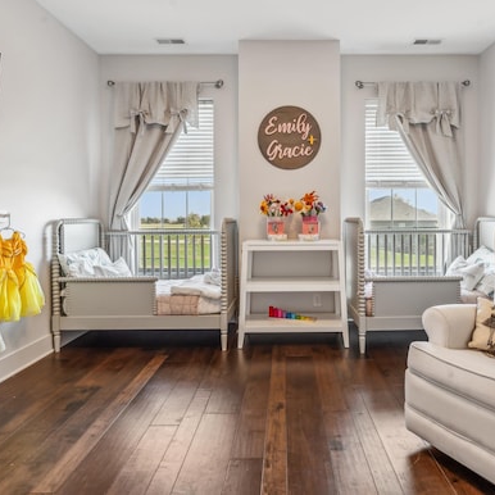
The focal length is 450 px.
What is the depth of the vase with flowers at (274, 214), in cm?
368.8
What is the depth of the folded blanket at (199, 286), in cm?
338.9
